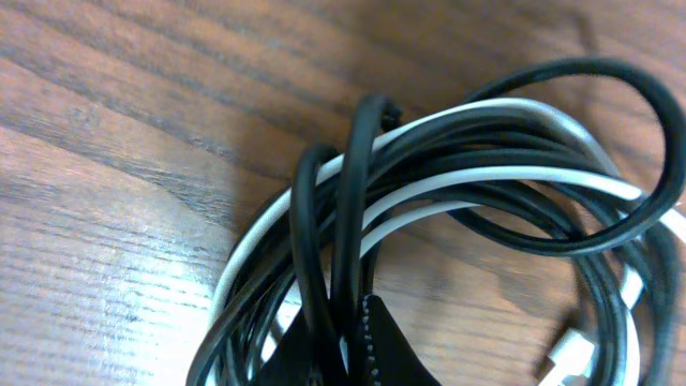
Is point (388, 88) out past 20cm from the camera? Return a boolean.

false

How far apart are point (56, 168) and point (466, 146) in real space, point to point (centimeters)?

around 11.2cm

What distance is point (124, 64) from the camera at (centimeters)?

around 9.3cm

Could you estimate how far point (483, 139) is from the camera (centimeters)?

around 9.4cm

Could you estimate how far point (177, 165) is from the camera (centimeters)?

around 9.8cm

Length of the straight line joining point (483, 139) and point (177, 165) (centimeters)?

around 8.5cm

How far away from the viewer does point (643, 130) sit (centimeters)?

around 11.4cm

